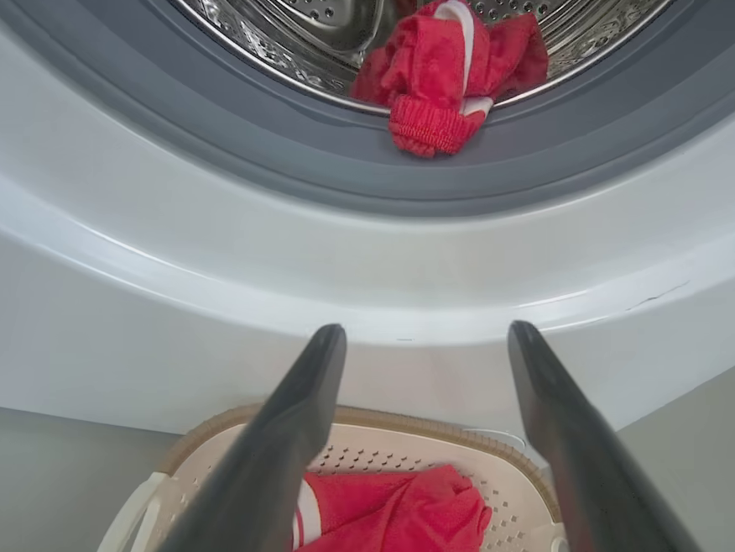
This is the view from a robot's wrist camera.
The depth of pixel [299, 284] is 22.4 cm.
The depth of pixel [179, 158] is 17.3 cm.
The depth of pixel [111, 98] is 15.9 cm.
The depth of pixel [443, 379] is 25.7 cm.
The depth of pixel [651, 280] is 18.6 cm.
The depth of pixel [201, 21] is 19.0 cm.
